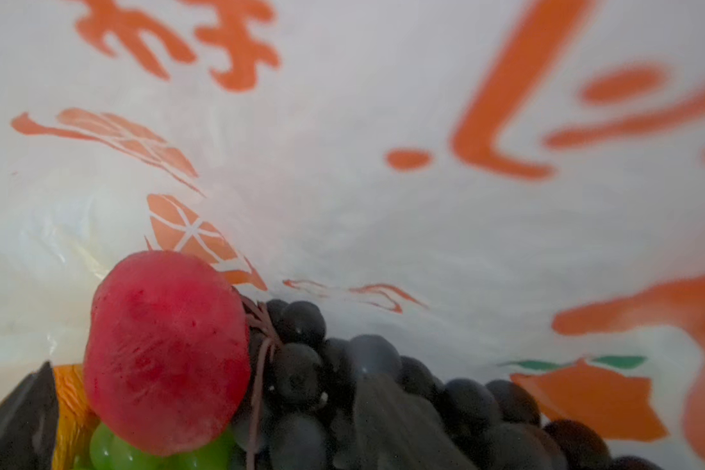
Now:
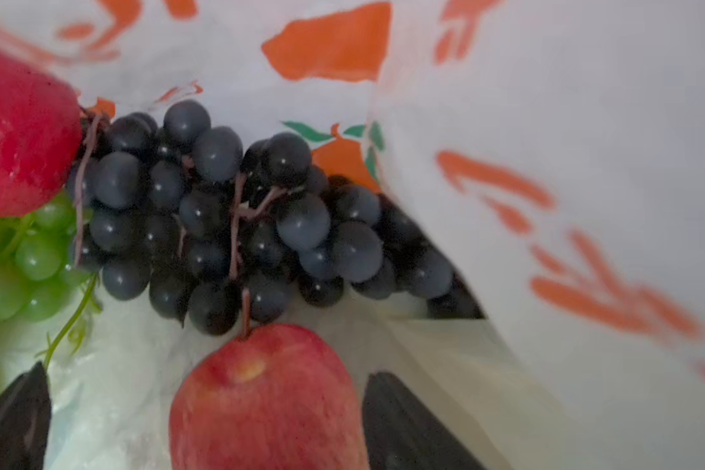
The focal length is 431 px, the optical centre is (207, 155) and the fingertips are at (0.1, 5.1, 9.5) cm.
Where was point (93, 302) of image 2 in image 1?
out of view
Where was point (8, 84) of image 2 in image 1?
[186, 314]
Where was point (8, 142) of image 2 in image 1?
[181, 382]
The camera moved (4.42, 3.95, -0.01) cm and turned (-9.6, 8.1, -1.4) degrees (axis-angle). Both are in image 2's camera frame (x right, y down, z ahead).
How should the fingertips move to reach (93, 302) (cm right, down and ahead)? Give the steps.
Match in image 1: out of view, so can't triangulate
Depth by eye ≈ 18.8 cm
Right of the camera ≈ -5.0 cm
Down from the camera ≈ 6.0 cm
Offset = (right, down, depth) - fingertips = (-5.0, 6.0, 18.8) - (0.1, 5.1, 9.5) = (-5.1, 0.9, 9.3) cm
Between the fingers? no
